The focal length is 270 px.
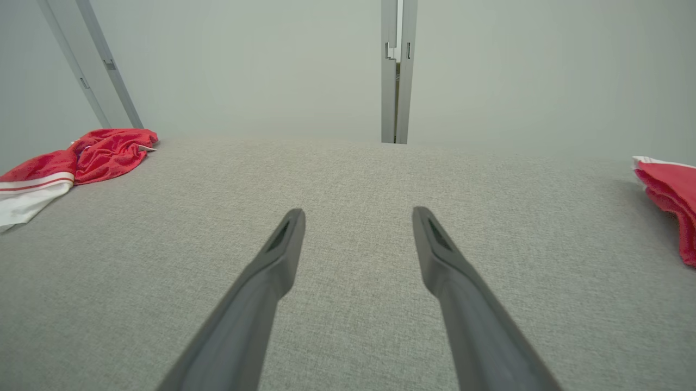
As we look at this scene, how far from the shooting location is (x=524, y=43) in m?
0.565

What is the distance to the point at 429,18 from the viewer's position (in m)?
0.598

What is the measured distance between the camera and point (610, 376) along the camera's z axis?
0.156m

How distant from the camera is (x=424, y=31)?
24.19 inches

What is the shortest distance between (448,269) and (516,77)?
2.288 ft

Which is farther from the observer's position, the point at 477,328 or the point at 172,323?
the point at 172,323

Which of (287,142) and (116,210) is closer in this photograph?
(116,210)

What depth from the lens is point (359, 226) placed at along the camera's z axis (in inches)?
10.74

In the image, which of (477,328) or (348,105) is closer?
(477,328)

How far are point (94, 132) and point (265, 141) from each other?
348 mm

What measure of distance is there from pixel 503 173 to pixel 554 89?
410 millimetres

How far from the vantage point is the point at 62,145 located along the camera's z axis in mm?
860

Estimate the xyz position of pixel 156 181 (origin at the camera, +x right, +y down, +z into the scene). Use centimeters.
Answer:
(-28.0, -2.0, 38.7)

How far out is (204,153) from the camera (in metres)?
0.467

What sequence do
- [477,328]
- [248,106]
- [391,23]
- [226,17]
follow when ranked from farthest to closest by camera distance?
1. [248,106]
2. [226,17]
3. [391,23]
4. [477,328]

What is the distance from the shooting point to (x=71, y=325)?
21.6 cm

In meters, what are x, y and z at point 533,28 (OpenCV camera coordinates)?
(0.389, -0.349, 0.547)

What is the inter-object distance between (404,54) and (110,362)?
2.396ft

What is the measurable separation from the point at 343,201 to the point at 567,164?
1.082 ft

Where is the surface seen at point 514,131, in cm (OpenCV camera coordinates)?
(41.4, -15.7, 66.4)

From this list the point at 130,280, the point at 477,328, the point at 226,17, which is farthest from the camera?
the point at 226,17

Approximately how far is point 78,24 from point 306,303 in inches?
49.90

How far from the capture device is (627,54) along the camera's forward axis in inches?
20.36
